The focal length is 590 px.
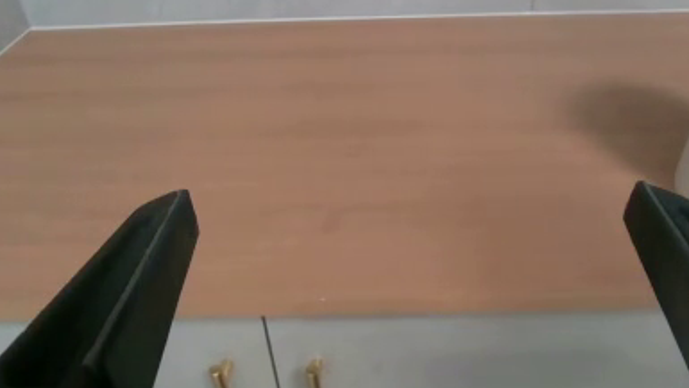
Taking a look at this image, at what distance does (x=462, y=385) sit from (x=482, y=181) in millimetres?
184

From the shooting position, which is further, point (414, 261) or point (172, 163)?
point (172, 163)

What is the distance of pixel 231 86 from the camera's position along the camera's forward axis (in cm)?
72.0

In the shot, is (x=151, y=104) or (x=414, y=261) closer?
(x=414, y=261)

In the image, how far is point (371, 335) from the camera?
439 mm

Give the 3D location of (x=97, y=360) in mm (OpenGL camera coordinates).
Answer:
(-35, -24, -83)

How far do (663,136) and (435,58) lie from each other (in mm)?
299

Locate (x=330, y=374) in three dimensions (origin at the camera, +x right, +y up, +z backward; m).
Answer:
(-0.012, -0.151, -0.479)

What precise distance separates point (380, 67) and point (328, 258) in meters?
0.37

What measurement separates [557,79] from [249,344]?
48.9cm

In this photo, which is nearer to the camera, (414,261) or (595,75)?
(414,261)

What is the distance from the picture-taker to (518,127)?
0.61m

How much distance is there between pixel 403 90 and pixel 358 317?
1.152 feet

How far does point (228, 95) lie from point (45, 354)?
640 mm

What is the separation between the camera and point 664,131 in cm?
59.4

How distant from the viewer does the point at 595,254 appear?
0.45 meters

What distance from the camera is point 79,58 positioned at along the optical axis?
2.687 feet

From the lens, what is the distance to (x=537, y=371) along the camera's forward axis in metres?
0.48

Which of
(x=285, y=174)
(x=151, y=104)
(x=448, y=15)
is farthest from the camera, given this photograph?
(x=448, y=15)

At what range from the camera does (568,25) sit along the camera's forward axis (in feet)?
2.77

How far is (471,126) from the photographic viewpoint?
0.62 metres

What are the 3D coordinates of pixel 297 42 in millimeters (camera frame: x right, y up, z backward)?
(-65, 210, -831)

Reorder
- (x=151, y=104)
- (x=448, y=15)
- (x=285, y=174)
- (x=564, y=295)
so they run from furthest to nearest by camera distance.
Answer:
(x=448, y=15), (x=151, y=104), (x=285, y=174), (x=564, y=295)
